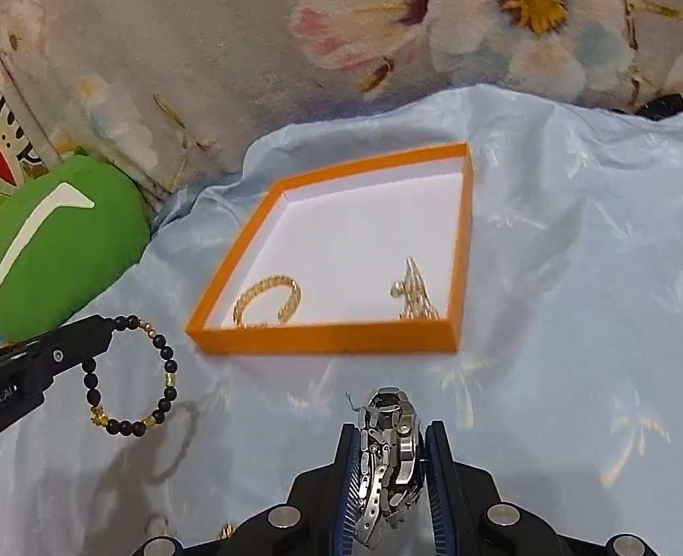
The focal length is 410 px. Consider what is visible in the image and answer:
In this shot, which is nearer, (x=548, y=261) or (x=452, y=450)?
(x=452, y=450)

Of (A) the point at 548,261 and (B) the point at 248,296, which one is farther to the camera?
(B) the point at 248,296

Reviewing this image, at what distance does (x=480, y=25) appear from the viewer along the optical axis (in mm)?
354

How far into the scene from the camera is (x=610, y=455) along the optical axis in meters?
0.15

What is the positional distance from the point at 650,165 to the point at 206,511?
42.6 cm

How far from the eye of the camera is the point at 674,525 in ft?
0.35

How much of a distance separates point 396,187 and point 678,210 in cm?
25.9

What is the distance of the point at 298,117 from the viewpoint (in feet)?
1.66

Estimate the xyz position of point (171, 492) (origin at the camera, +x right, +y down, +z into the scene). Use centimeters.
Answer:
(-11.2, 12.8, 21.8)

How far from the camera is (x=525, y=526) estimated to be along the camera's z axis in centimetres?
6.0

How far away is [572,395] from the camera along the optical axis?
179mm

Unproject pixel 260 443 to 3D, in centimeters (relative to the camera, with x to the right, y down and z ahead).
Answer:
(-5.0, 9.6, 22.8)

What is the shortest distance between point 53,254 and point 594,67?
743mm

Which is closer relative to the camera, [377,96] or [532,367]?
[532,367]

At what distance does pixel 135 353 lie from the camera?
1.197 feet

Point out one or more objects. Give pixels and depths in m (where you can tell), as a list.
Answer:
- silver watch (389, 455): 0.103 m
- black bead bracelet (142, 369)

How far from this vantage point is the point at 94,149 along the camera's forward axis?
602mm

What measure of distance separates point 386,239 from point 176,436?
0.732 feet
